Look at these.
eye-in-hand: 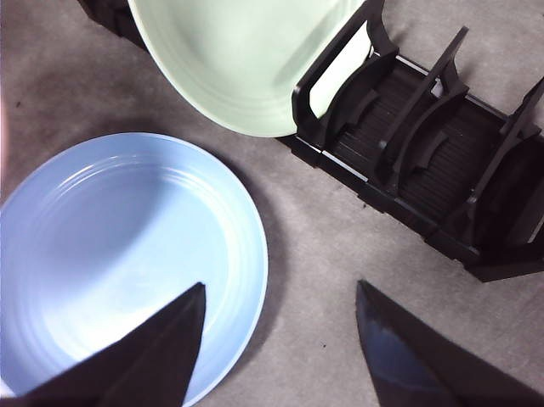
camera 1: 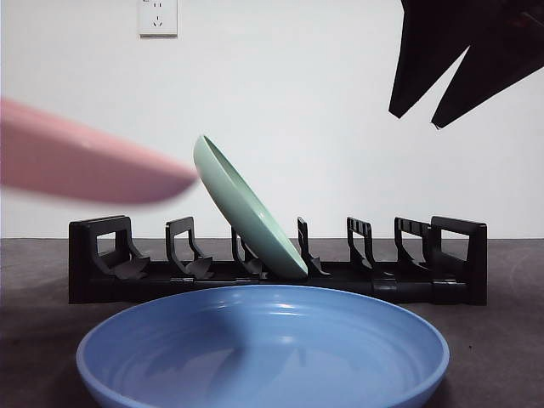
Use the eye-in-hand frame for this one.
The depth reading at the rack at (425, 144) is 289 millimetres.
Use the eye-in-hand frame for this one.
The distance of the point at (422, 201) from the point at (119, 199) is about 228 millimetres.
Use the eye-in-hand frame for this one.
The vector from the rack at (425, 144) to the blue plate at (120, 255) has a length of 240 millimetres.
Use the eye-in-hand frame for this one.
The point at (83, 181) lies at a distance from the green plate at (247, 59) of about 153 millimetres.
